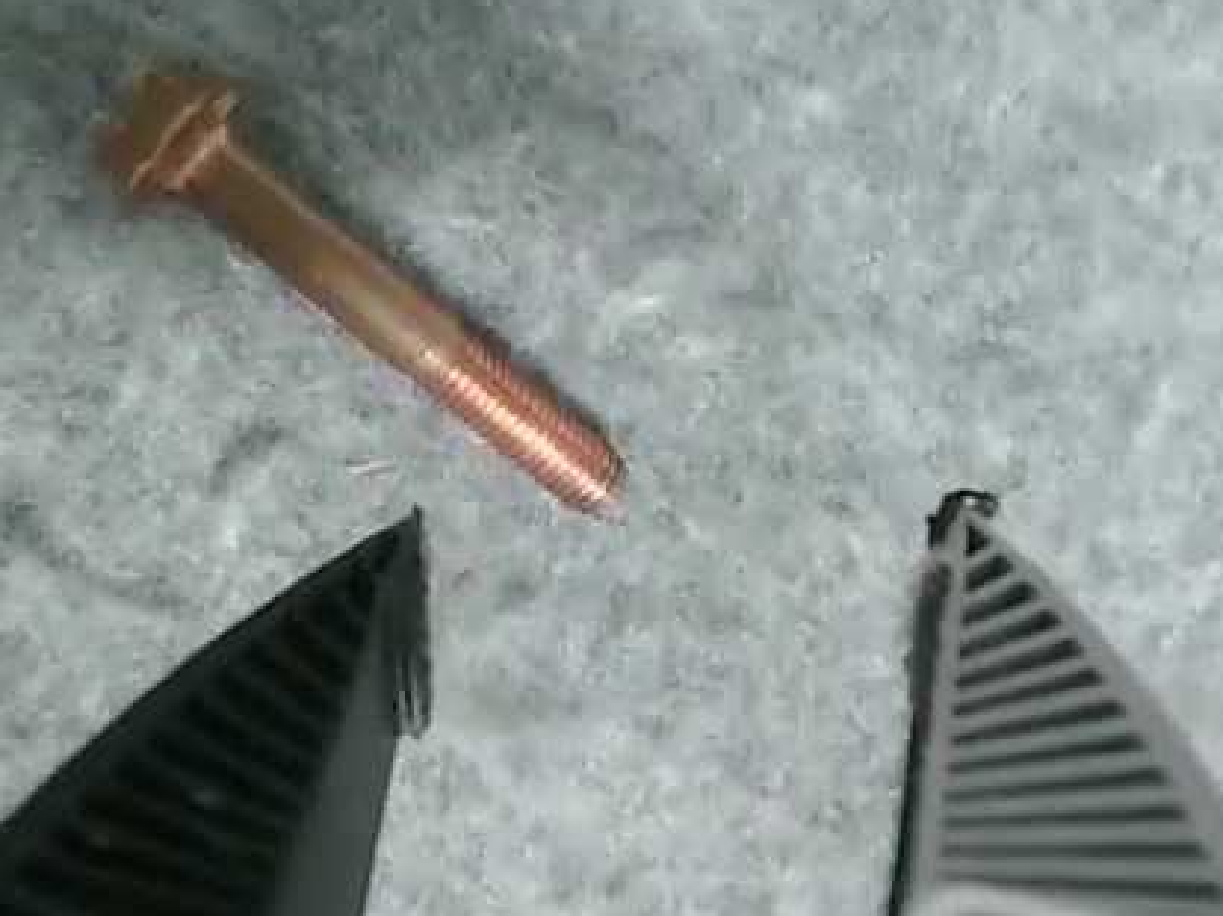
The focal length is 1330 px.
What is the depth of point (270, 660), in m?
0.109
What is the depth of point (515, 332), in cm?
17.6
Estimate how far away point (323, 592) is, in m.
0.119
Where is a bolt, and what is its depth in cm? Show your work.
Position in the image: (358, 288)
Endpoints: (124, 95), (613, 443)
Size in the image = √((613 - 124)² + (443 - 95)²) = 600 px
Physical size ≈ 7.6 cm
Distance from the camera = focal length · physical size / size in the image = 1330 · 7.6 / 600 = 16.8 cm
